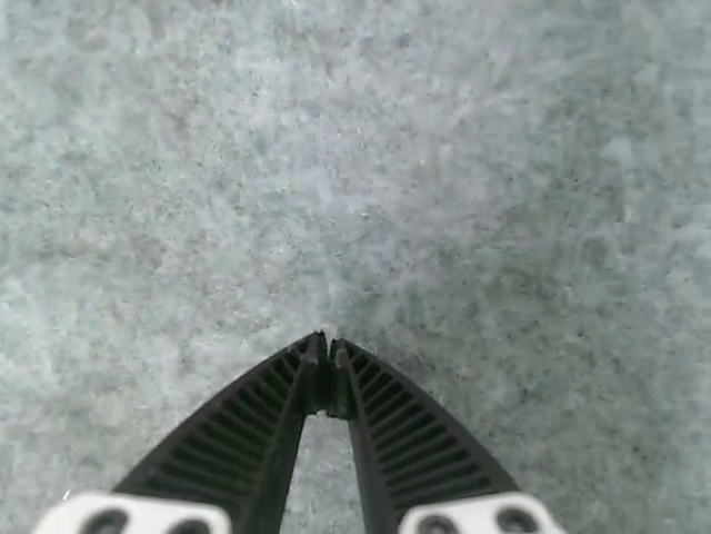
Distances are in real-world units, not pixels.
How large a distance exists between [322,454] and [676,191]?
117 mm

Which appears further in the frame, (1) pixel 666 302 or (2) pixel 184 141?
(2) pixel 184 141

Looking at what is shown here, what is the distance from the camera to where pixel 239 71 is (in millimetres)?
151

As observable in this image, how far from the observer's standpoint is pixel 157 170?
0.150m

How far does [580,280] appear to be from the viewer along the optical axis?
0.433 ft

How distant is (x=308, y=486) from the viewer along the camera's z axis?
13.4 centimetres

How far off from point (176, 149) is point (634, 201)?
130 mm

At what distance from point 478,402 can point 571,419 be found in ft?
0.077

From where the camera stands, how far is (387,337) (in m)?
0.136

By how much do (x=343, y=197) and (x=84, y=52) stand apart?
3.73 inches

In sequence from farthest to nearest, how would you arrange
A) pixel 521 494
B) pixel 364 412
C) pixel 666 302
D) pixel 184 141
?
pixel 184 141, pixel 666 302, pixel 364 412, pixel 521 494

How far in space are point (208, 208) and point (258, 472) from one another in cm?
8.6

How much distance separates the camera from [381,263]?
139 mm

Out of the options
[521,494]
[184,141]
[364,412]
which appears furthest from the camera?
[184,141]

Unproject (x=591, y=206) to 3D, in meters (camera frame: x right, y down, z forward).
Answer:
(0.060, -0.016, 0.134)

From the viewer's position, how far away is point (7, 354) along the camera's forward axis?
0.148m

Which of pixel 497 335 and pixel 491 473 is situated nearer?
pixel 491 473

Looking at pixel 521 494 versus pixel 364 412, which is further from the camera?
pixel 364 412

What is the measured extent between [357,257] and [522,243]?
0.148 feet

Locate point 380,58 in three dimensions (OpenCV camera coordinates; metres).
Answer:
(0.004, -0.061, 0.146)

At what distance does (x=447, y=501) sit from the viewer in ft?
0.257

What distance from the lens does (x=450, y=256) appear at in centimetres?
13.7

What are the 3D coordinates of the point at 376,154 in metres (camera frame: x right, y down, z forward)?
(0.003, -0.032, 0.143)
